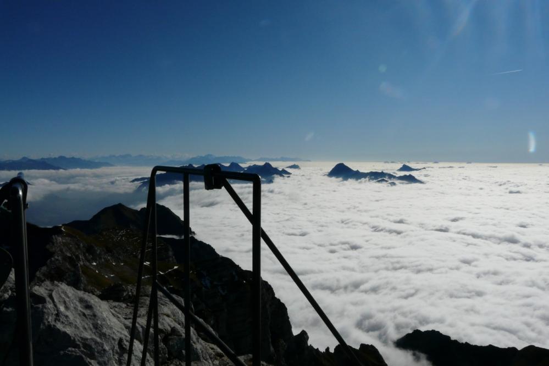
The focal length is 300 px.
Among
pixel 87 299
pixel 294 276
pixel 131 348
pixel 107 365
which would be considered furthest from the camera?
pixel 87 299

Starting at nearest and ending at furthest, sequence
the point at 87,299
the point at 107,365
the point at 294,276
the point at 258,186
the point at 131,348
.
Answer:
the point at 258,186, the point at 294,276, the point at 131,348, the point at 107,365, the point at 87,299

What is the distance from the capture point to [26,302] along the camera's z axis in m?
2.78

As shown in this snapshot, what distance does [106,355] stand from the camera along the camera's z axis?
29.8 feet

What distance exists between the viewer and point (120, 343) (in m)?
10.0

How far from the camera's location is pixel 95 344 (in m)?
9.02

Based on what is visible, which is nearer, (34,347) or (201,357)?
(34,347)

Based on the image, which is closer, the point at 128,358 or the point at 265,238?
the point at 265,238

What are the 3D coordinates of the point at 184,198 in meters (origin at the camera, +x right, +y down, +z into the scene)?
(-1.59, 0.28, 5.35)

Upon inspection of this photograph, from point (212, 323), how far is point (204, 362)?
39.9 metres

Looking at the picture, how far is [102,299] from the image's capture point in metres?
18.7

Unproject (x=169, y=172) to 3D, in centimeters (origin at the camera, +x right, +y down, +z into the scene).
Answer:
(-218, -22, 629)

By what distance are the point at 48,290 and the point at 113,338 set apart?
105 inches

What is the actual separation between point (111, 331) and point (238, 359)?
7.99 metres

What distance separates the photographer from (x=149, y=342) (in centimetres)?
1245

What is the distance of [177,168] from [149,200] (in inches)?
48.4

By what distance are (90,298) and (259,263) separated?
10.3 meters

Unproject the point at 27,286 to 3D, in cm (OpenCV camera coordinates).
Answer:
(-221, 93, 271)

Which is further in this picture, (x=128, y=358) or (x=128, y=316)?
(x=128, y=316)

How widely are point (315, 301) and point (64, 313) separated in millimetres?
8501

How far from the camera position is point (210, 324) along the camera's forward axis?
155 feet

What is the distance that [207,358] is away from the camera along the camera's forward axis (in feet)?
49.3

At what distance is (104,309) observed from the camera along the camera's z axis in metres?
11.6
